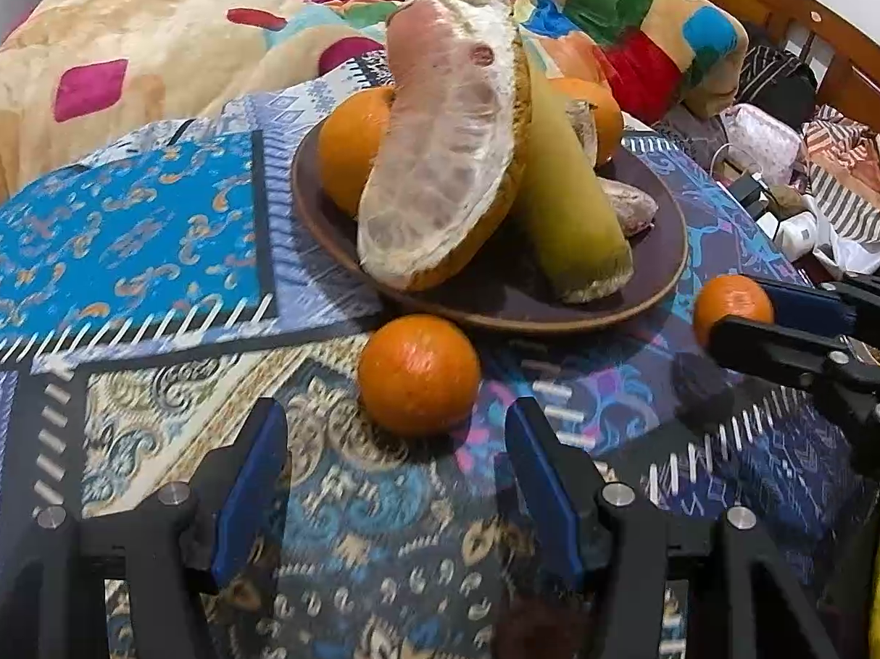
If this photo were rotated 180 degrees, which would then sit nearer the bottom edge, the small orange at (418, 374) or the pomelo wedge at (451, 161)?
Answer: The pomelo wedge.
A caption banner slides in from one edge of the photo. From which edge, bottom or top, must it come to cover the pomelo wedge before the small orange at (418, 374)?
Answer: Top.
